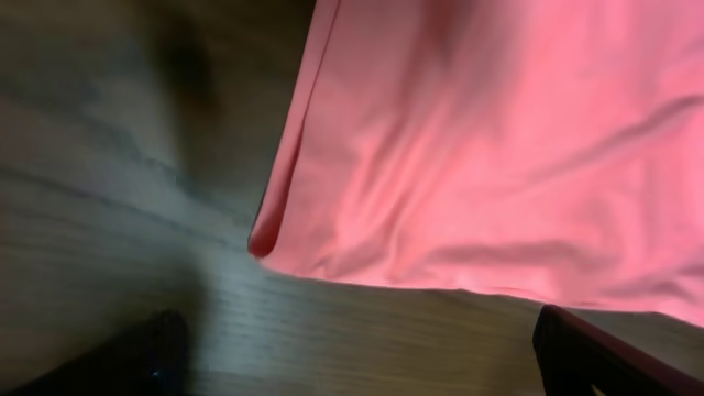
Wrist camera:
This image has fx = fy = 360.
Along the tool axis, the pink cloth seen at (487, 172) sits beyond the tool tip by 4.3 inches.
For the fingers to line up with the pink cloth seen at (487, 172), the hand should shift 2.8 inches to the right.
